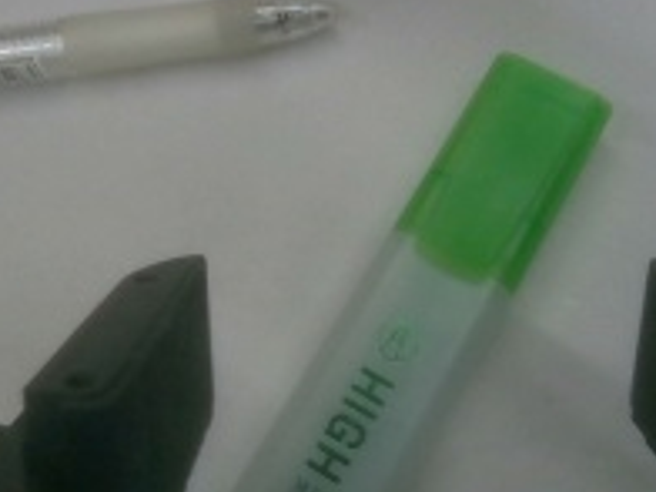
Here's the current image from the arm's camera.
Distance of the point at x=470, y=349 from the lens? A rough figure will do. The camera depth at the point at x=470, y=349 is 12 cm.
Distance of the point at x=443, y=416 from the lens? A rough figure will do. The camera depth at the point at x=443, y=416 is 12 cm.
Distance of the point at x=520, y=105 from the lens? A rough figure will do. The camera depth at the point at x=520, y=105 is 13 cm.
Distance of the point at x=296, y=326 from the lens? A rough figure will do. The camera depth at the point at x=296, y=326 is 13 cm.
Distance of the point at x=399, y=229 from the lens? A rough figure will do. The camera depth at the point at x=399, y=229 is 13 cm.
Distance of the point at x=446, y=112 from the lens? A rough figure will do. The camera depth at the point at x=446, y=112 is 14 cm.
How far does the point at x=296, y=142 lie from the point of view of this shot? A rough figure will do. The z-distance from the camera to the point at x=296, y=142 is 14 cm.
